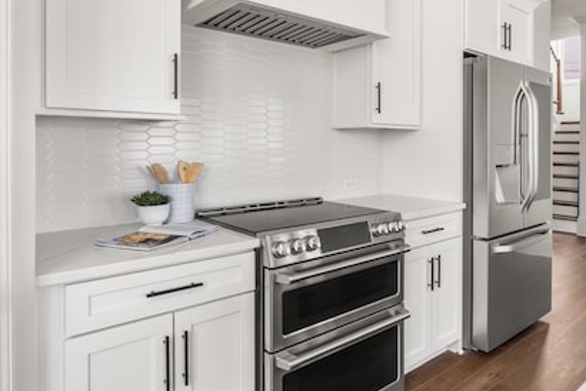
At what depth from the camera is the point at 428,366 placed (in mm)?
2647

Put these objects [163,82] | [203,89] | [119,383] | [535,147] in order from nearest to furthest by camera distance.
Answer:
[119,383], [163,82], [203,89], [535,147]

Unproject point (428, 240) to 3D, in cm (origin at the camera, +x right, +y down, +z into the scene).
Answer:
(76, 25, 248)

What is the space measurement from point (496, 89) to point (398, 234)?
112cm

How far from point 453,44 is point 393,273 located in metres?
1.44

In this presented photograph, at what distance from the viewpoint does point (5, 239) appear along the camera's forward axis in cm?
127

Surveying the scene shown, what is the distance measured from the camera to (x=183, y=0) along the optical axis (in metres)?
2.09

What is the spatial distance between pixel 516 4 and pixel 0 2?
118 inches

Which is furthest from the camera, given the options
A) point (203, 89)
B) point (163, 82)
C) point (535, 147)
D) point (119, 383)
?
point (535, 147)

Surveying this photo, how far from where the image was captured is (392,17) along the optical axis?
2647mm

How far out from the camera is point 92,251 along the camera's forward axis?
164 cm

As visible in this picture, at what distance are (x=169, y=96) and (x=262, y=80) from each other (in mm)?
780

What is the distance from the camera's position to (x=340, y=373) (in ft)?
6.56

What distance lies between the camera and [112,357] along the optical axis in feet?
5.02

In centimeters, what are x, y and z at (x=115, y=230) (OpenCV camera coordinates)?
(-74, 14, 201)

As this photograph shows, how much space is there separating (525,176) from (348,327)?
1607mm

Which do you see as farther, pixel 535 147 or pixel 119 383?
pixel 535 147

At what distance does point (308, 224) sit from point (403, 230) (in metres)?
0.56

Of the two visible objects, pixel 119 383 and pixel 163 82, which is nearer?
pixel 119 383

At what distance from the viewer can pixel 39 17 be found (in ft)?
5.08

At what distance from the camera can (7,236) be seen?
50.3 inches

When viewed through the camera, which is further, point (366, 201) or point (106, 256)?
point (366, 201)

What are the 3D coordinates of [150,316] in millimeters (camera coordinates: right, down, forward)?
(-461, 395, 1576)
